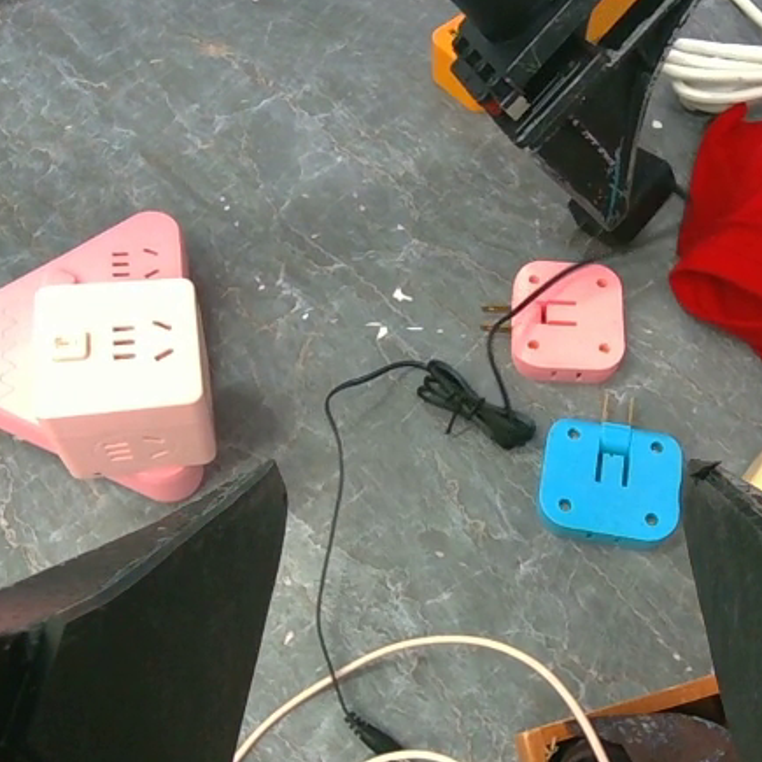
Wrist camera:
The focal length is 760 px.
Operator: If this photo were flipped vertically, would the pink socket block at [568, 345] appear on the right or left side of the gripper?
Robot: right
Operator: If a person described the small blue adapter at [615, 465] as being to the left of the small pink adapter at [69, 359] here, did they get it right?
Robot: no
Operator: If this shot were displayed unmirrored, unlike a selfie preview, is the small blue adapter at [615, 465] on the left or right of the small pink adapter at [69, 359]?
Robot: right
